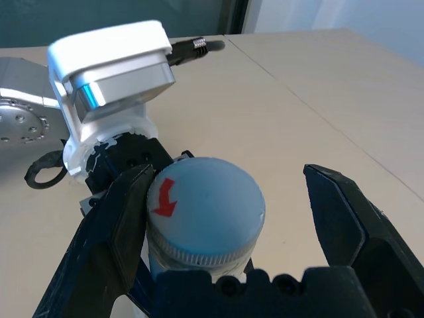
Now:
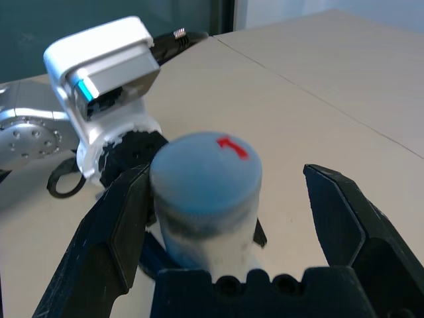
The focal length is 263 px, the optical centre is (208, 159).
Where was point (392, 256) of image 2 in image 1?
on the gripper
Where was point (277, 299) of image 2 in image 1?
on the gripper
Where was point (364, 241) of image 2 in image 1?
on the gripper
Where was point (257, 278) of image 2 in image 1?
on the gripper
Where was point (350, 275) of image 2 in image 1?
on the gripper
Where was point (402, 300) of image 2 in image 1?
on the gripper
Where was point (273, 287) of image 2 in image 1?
on the gripper
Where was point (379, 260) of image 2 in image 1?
on the gripper
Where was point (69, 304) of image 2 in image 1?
on the gripper
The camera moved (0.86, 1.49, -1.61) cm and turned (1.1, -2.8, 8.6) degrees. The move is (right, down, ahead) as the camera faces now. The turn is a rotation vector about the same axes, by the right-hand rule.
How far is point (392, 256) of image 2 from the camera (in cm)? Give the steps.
Same point in image 1: it moves with the camera, so can't triangulate
Estimated depth ≈ 7.0 cm
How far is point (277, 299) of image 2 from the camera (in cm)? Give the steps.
Same point in image 1: it moves with the camera, so can't triangulate
Estimated depth ≈ 5.5 cm
